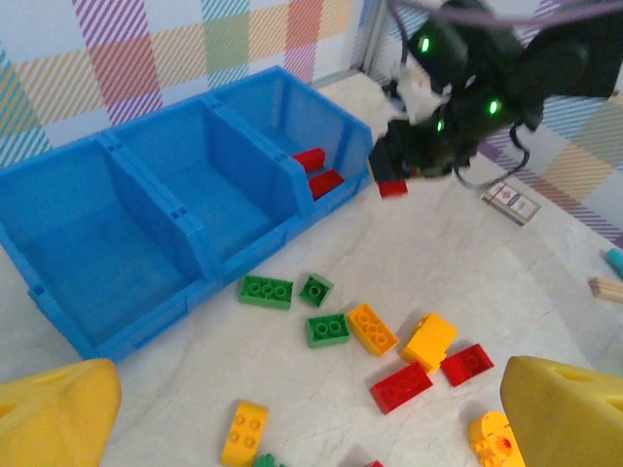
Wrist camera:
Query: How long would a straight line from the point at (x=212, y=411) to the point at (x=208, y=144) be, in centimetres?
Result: Roughly 38.2 cm in a straight line.
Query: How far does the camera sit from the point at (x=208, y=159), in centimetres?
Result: About 61.4 cm.
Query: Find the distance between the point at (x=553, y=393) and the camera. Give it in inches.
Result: It's 3.0 in away.
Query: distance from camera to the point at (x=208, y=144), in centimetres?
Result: About 59.3 cm from the camera.
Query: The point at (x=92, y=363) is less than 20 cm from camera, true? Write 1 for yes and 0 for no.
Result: 1
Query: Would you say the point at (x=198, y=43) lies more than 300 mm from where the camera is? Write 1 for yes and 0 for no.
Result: 1
